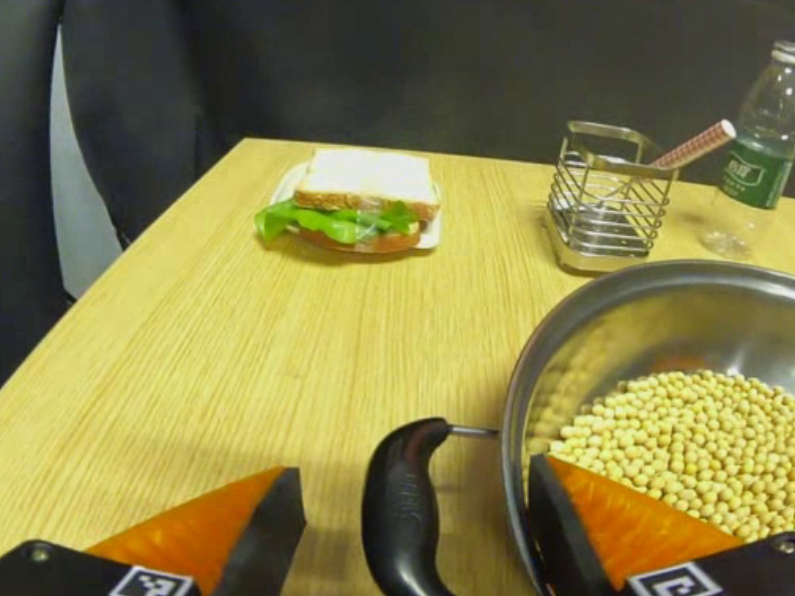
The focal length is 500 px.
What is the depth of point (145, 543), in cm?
8.8
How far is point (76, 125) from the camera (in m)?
0.580
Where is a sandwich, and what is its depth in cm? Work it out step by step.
Position in the image: (359, 208)
Edges: (292, 195), (438, 208)
Apparent span = sqrt((438 - 292)^2 + (208 - 195)^2) = 147 px
Physical span ≈ 10.8 cm
Depth = focal length * physical span / apparent span = 500 * 10.8 / 147 = 36.7 cm
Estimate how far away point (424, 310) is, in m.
0.319
